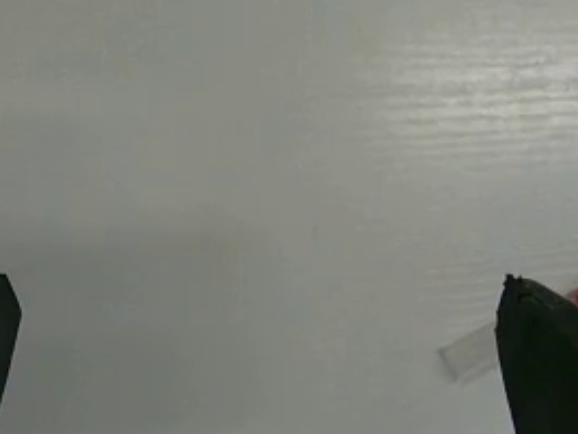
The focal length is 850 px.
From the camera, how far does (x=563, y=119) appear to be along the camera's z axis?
0.33 metres

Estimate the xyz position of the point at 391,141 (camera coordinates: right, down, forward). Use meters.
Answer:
(0.040, -0.029, 0.328)

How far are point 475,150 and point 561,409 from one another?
0.727 feet

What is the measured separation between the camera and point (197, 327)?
0.33 m

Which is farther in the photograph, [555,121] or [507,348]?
[555,121]

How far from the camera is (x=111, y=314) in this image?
0.33m

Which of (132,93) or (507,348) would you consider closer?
(507,348)

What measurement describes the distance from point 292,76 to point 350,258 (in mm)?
74

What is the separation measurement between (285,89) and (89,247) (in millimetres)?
97

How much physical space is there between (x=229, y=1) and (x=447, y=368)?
0.547 feet

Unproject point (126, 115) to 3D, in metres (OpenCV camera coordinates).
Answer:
(-0.062, -0.039, 0.323)

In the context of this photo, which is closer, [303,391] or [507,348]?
[507,348]

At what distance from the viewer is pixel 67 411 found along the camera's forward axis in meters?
0.33

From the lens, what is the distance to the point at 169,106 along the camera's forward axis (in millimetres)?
323

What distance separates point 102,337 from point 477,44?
0.607ft

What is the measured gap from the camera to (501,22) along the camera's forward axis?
32.5 centimetres

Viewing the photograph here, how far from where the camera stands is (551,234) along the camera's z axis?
334 mm

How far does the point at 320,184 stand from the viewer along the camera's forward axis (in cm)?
32.8

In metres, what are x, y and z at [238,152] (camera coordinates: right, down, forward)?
(-0.020, -0.025, 0.326)

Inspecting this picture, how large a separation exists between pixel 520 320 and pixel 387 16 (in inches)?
8.26

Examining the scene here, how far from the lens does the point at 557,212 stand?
333mm
